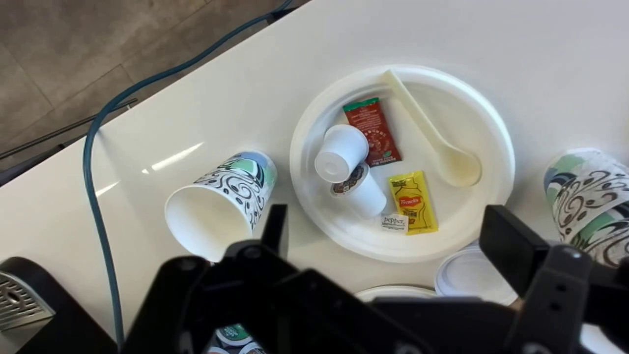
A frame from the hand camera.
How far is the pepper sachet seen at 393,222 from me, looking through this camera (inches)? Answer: I'd say 16.5 in.
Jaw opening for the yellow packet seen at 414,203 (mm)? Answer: About 37 mm.
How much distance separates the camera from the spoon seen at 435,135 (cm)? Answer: 35.5 cm.
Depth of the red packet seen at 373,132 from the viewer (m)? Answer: That's 0.370 m.
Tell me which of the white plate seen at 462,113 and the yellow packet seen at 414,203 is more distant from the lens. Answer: The yellow packet is the more distant one.
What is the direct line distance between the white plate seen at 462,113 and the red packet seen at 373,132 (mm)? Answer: The distance is about 85 mm.
